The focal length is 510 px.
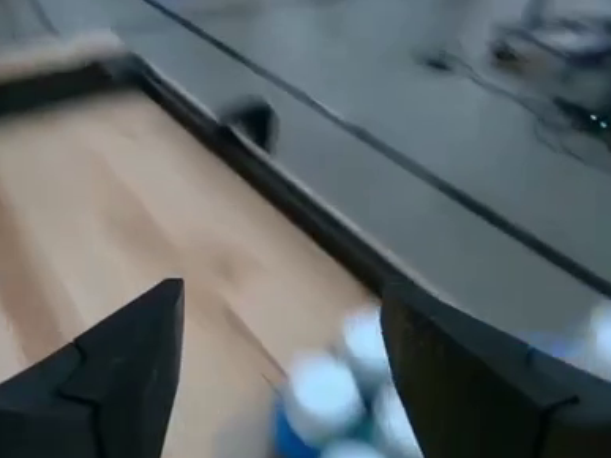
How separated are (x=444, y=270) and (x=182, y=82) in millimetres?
1563

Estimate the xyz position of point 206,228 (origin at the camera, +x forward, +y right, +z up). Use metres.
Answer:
(0.411, -0.081, 0.001)

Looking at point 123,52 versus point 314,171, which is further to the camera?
point 314,171

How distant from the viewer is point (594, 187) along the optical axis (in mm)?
2330

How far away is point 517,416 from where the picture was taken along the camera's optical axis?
6.7 cm

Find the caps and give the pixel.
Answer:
(329, 397)

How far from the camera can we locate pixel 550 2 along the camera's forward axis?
12.323 ft

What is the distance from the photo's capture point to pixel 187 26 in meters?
3.10

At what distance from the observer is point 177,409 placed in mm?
289

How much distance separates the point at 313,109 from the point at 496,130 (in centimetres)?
88.9

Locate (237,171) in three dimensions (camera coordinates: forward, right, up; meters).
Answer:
(0.475, -0.064, 0.054)

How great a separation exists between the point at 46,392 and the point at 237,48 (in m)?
3.09

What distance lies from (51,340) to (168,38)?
2.92m

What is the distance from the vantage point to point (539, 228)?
2.04m

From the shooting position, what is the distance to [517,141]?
8.361 feet

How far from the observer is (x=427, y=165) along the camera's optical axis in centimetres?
225.6

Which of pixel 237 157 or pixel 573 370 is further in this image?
pixel 237 157

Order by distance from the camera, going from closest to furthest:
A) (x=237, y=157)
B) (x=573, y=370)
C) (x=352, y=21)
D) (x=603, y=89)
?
(x=573, y=370), (x=237, y=157), (x=603, y=89), (x=352, y=21)
